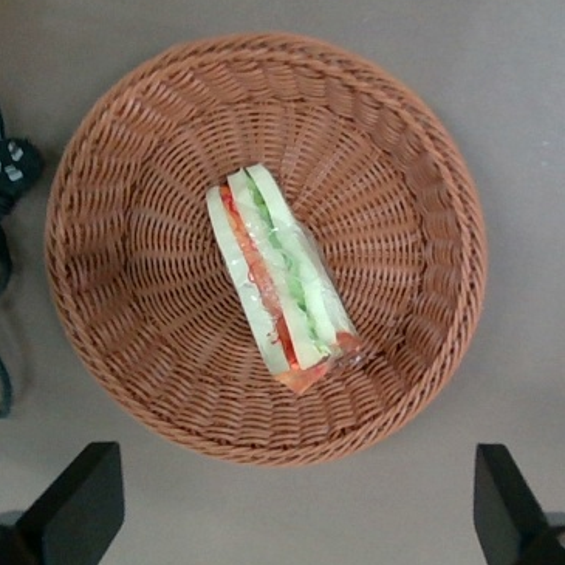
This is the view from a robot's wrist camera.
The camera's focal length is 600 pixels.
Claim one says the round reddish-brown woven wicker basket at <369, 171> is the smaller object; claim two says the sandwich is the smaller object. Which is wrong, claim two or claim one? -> Claim one.
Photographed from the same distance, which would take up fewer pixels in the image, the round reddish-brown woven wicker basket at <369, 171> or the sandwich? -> The sandwich.
